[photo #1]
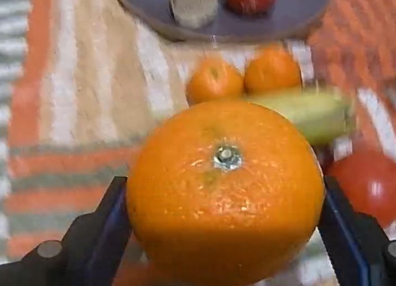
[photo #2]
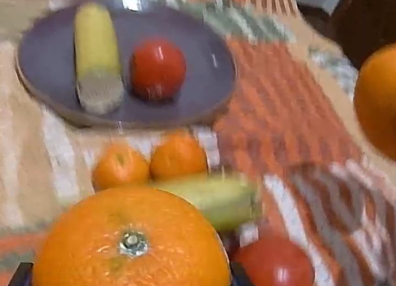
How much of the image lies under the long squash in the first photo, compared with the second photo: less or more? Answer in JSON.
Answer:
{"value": "more"}
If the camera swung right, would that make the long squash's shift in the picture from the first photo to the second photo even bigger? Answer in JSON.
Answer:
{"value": "yes"}
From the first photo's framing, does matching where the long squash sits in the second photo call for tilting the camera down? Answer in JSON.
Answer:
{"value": "no"}
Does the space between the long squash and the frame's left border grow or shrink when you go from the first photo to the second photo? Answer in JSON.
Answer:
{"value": "shrink"}
